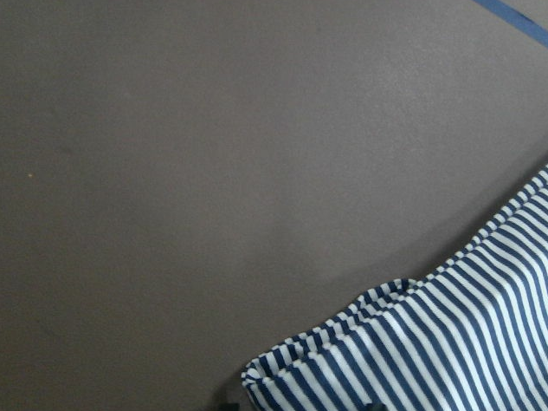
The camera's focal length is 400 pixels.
**how far between point (451, 13) and point (54, 33)
Measure in centimeters.**
approx. 19.5 cm

**Depth reading at point (451, 13) in centimeters?**
approx. 21.7 cm

**Give the depth of point (271, 67) relative to the camera. Measure in centimeters.**
approx. 18.8 cm

